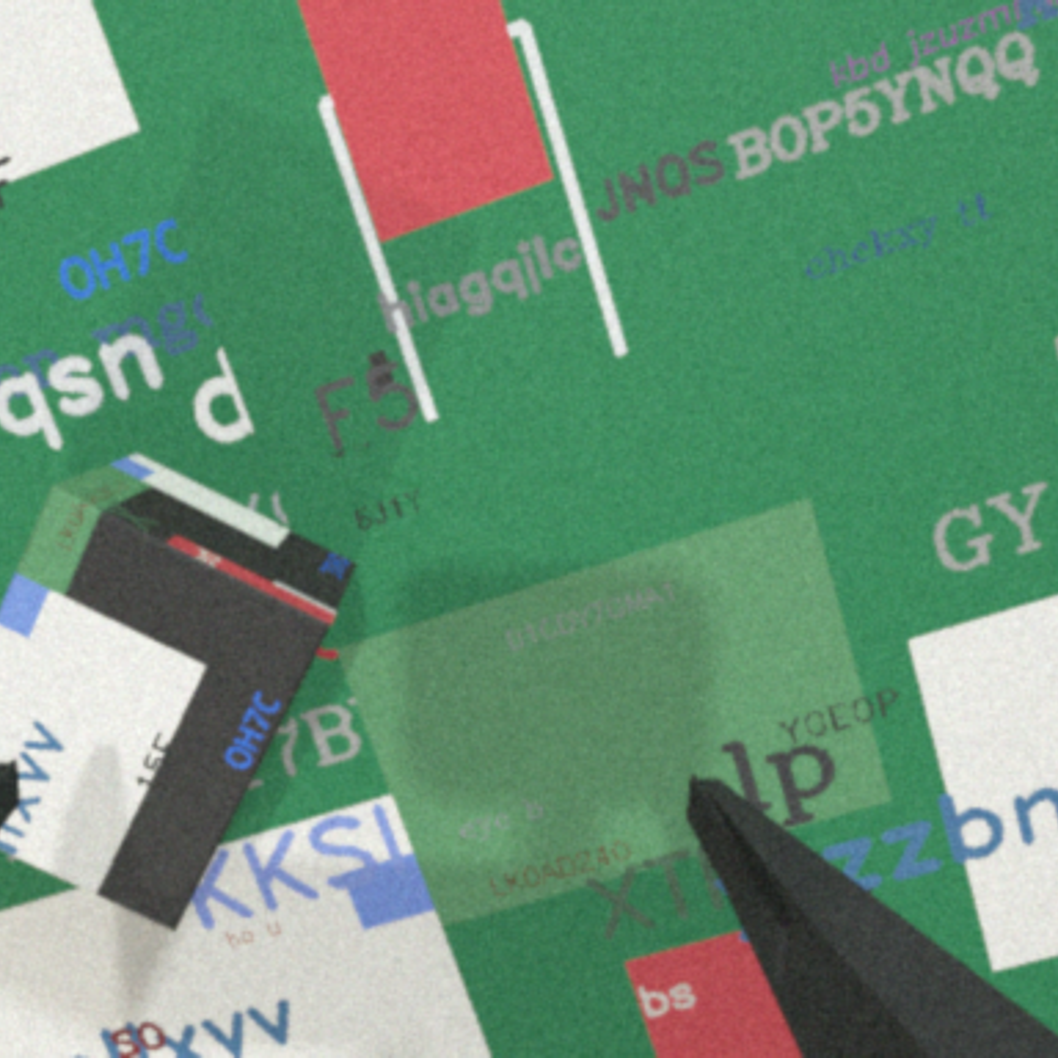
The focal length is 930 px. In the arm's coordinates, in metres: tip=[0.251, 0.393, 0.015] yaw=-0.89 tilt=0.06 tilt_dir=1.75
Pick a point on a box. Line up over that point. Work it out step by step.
Box: at (141, 679)
Going straight down, the gripper lands at: (391, 619)
Offset right in the image ≈ -0.045 m
Offset up in the image ≈ 0.002 m
Image right, in the arm's axes = (cos(yaw), sin(yaw)) = (cos(-0.89), sin(-0.89)) = (0.629, -0.777)
Image up, in the arm's axes = (-sin(yaw), cos(yaw)) = (0.777, 0.629)
Move = offset right * image right + offset up * image up = -0.045 * (0.629, -0.777) + 0.002 * (0.777, 0.629) = (-0.027, 0.036) m
New position = tip + move = (0.251, 0.393) + (-0.027, 0.036) = (0.224, 0.429) m
Length of the move = sqrt((-0.027)^2 + 0.036^2) = 0.045 m
Lined up to begin with (within 0.02 m)? 0.045 >= 0.02, so no
